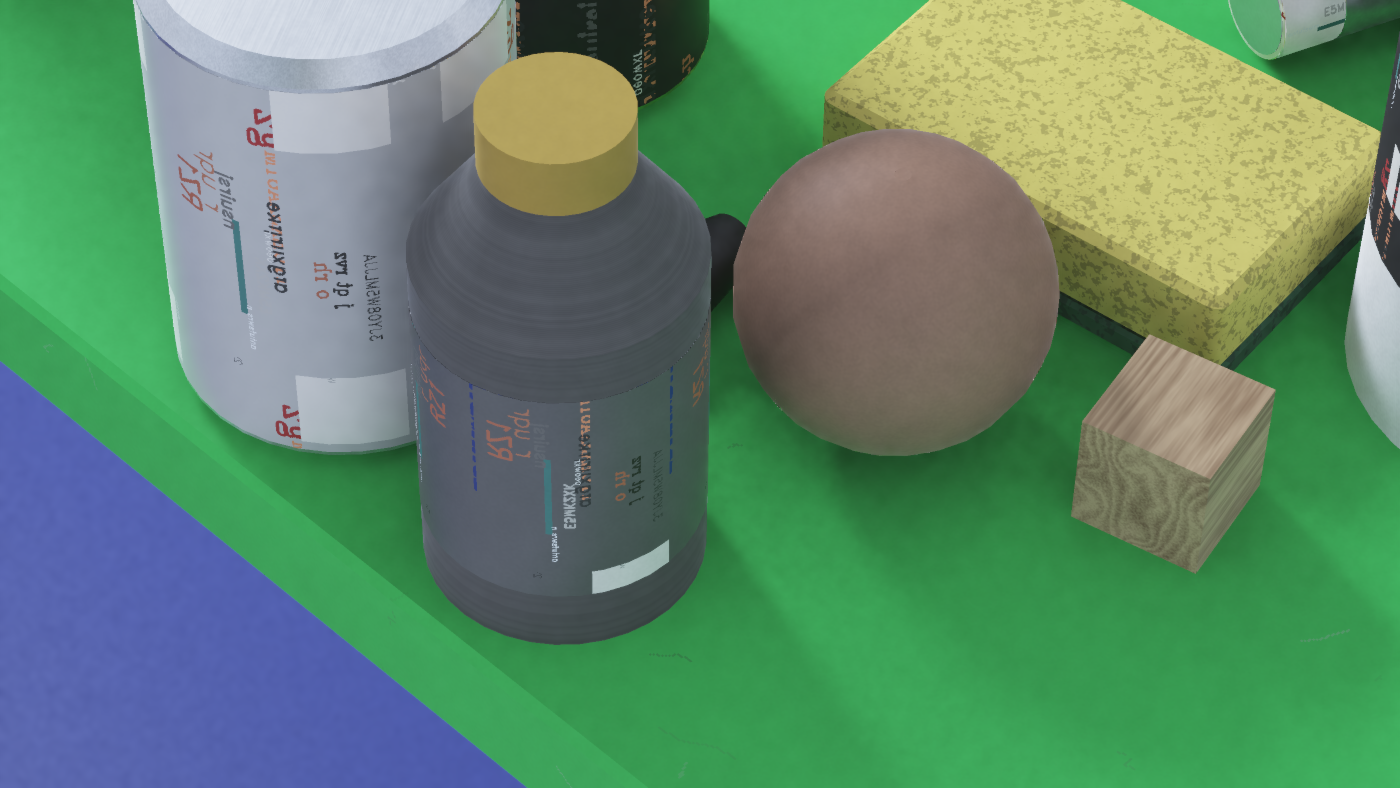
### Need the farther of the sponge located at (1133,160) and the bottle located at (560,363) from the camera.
The sponge

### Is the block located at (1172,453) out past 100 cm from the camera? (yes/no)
No

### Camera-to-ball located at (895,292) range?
Approximately 78.4 cm

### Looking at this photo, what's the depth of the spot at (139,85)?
Approximately 90.7 cm

